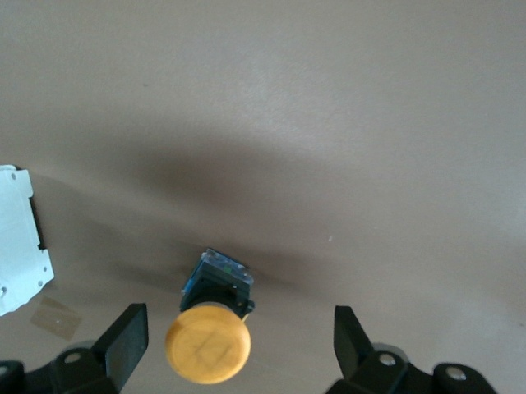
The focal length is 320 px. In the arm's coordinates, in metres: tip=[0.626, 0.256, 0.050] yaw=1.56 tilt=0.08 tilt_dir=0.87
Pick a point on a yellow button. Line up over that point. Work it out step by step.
Yellow button: pixel (207, 349)
Spot straight below the gripper: (244, 313)
Gap right in the image ~ -0.016 m
Gap up in the image ~ -0.003 m
Image right, in the arm's axes = (cos(yaw), sin(yaw)) = (cos(1.56), sin(1.56)) = (0.011, 1.000)
Image up, in the arm's axes = (-sin(yaw), cos(yaw)) = (-1.000, 0.011)
Move = gap right * image right + gap up * image up = -0.016 * (0.011, 1.000) + (-0.003) * (-1.000, 0.011) = (0.003, -0.016) m
Goal = tip + move = (0.626, 0.256) + (0.003, -0.016) = (0.629, 0.240) m
Length of the move = sqrt(0.003**2 + (-0.016)**2) = 0.016 m
Lined up before the move (within 0.02 m)? 0.016 < 0.02, so yes
